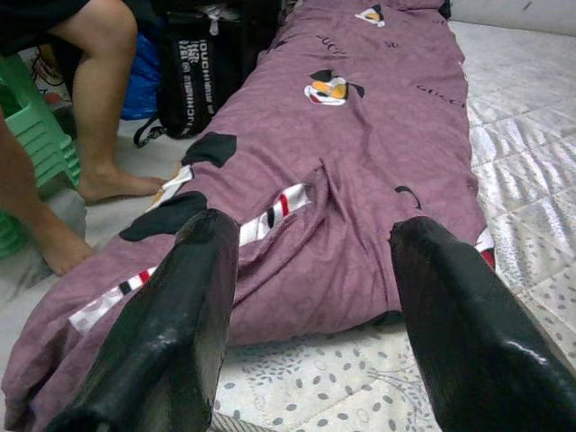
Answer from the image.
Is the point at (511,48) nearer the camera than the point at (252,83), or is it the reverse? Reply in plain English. Closer: the point at (252,83)
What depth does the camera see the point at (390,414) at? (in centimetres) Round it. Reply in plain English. Maybe 29 cm.
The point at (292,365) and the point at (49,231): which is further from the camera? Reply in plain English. It would be the point at (49,231).
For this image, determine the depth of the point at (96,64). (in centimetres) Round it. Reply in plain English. 84 cm from the camera.
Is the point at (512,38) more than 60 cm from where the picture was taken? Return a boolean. True
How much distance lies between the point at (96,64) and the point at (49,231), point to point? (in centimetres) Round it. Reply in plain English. Around 40 cm.
